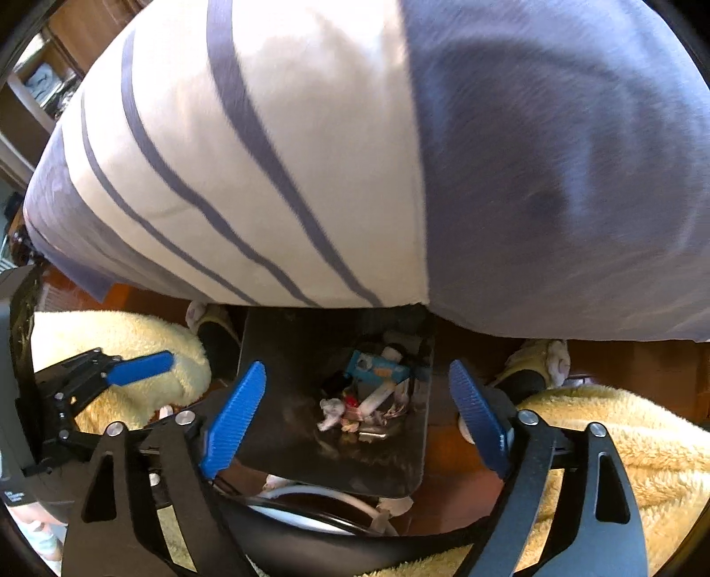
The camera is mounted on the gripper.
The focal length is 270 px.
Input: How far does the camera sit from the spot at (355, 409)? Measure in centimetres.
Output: 40.8
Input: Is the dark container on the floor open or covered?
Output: It is open, and you can see the items inside it.
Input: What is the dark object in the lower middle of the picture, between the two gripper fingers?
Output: A black trash bin
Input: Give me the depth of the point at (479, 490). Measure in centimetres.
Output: 33.3
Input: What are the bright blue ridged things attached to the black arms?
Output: Gripper finger pads
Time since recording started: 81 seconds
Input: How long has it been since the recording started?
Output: It has been 81 seconds since the recording started.
